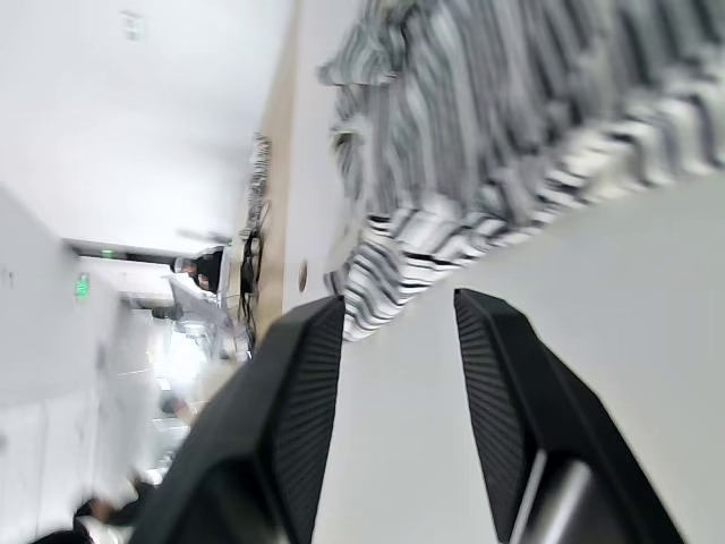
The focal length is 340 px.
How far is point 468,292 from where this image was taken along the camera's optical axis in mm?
93

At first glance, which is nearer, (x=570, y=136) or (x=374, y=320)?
(x=570, y=136)

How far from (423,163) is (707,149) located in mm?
135

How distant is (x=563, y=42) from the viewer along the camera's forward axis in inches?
5.19

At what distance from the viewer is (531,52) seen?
0.14 meters

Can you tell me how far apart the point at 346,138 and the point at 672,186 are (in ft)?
0.94

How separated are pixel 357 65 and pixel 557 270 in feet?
0.80

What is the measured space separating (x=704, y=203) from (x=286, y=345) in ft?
0.42

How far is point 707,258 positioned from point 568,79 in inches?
3.11

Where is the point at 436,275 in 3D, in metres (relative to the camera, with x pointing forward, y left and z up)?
(0.199, -0.036, 0.008)

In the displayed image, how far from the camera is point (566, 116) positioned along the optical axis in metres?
0.13

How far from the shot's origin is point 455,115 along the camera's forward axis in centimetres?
18.7

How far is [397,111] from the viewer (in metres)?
0.25

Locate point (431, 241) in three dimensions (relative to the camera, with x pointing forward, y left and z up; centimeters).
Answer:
(18.9, -3.1, 2.7)

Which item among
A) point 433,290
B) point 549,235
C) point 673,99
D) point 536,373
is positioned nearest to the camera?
point 536,373

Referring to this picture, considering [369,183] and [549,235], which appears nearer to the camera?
[549,235]

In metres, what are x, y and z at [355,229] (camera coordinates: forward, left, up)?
(0.295, 0.017, 0.052)

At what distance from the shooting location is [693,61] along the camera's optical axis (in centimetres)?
9.3

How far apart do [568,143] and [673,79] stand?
0.108 ft

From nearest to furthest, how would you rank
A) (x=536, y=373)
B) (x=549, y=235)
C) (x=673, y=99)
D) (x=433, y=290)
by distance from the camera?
(x=536, y=373), (x=673, y=99), (x=549, y=235), (x=433, y=290)

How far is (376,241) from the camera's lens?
24.4 cm

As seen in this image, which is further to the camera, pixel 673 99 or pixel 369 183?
pixel 369 183

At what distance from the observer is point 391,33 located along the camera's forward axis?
0.26m
